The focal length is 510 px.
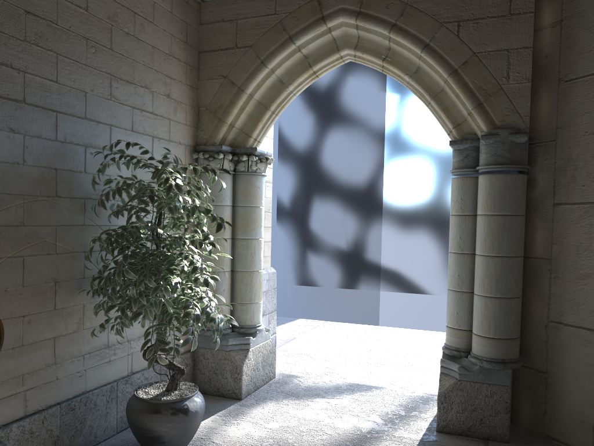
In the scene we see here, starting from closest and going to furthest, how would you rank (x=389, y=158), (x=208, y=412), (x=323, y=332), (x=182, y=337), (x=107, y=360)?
(x=107, y=360) → (x=208, y=412) → (x=182, y=337) → (x=389, y=158) → (x=323, y=332)

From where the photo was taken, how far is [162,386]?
9.17 feet

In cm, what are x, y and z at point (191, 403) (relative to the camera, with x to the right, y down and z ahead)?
(-54, 80, 262)

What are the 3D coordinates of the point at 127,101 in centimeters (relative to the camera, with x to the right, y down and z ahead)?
(-96, -82, 291)

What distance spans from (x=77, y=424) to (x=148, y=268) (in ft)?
3.14

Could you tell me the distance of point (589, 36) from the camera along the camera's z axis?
8.98ft

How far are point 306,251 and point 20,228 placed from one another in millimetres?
3316

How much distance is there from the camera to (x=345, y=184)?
5.15m

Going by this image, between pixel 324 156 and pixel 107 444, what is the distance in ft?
11.2

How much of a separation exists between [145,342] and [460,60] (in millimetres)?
2297

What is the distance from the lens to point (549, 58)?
2.97 m

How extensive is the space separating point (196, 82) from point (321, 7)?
98 centimetres

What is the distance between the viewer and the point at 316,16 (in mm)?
3249

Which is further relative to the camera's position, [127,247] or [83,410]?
[83,410]

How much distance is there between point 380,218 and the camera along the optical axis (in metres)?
5.03

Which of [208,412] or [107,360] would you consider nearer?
[107,360]

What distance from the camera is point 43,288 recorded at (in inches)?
95.1

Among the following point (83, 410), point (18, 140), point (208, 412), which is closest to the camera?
point (18, 140)

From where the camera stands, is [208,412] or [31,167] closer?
[31,167]

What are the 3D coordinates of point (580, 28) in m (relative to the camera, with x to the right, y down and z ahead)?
(1.54, -1.18, 2.79)

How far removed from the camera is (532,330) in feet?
10.1

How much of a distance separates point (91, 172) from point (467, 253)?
2202 millimetres

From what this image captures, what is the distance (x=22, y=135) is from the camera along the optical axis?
2.28 metres
